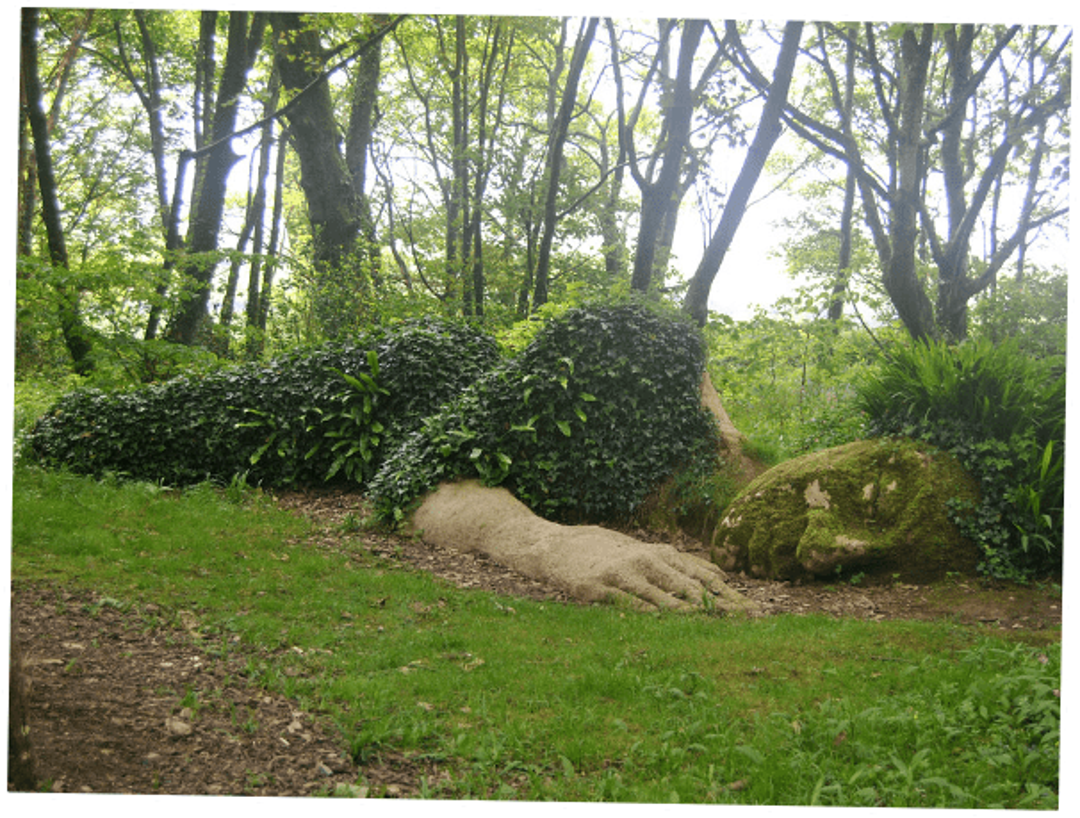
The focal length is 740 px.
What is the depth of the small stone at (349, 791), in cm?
315.0
